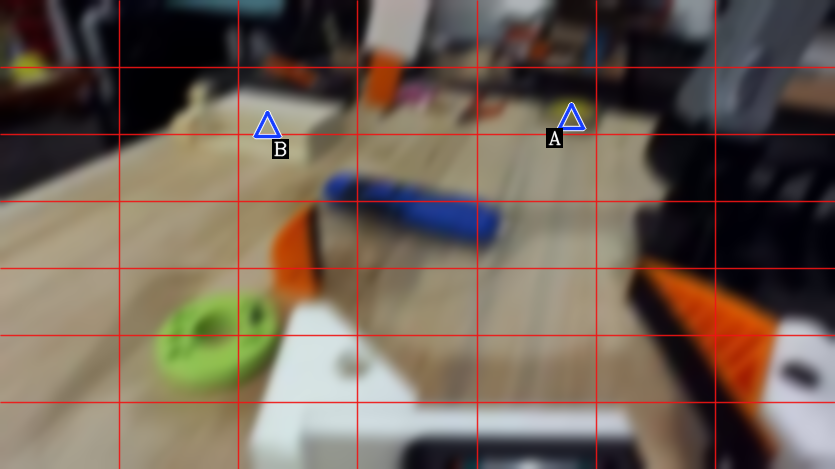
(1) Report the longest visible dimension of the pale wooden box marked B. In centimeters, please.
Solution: 21.6 centimetres
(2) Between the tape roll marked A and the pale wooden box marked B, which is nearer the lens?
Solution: The pale wooden box
